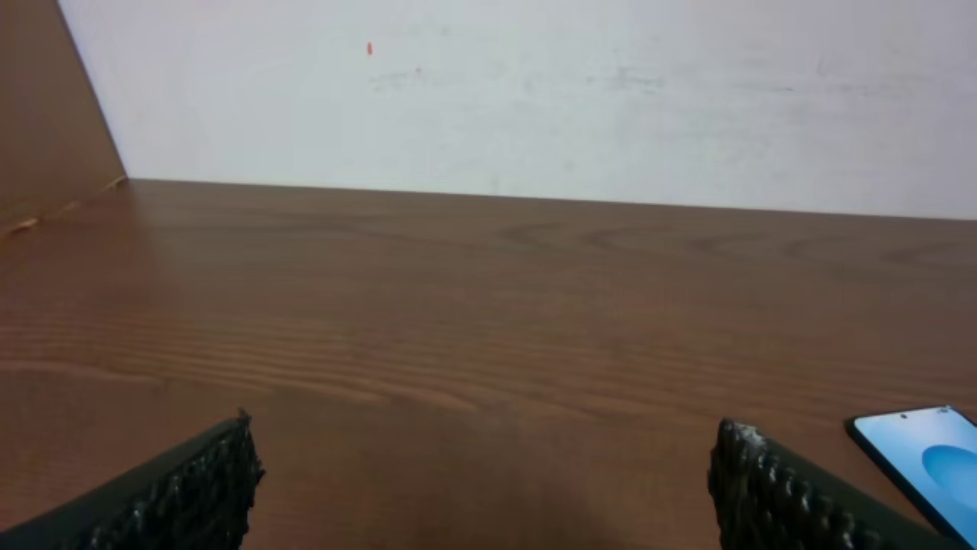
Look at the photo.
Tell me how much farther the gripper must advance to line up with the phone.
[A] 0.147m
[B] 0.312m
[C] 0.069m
A
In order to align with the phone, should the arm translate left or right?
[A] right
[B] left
A
